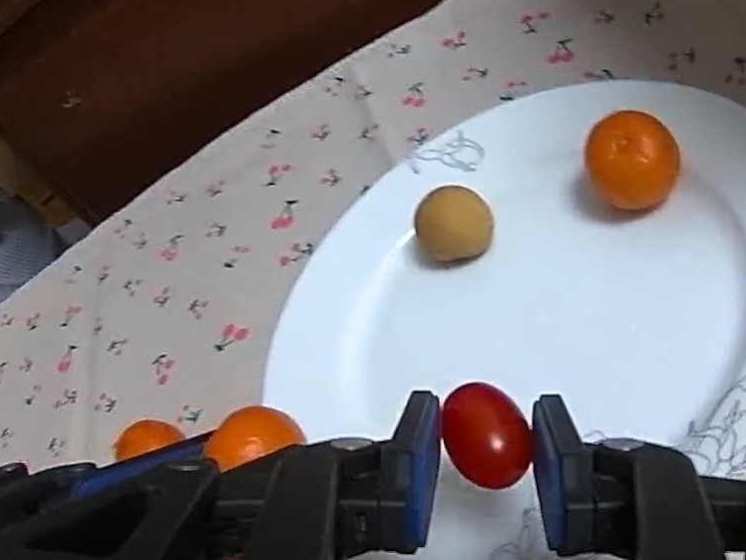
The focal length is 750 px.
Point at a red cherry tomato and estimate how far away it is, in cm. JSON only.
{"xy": [483, 427], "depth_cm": 14.7}
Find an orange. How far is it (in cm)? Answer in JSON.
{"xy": [632, 157], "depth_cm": 24.1}
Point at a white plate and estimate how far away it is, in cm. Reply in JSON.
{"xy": [699, 323], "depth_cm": 21.8}
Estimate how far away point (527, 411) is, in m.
0.226
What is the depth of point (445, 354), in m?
0.254
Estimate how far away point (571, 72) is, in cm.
33.3
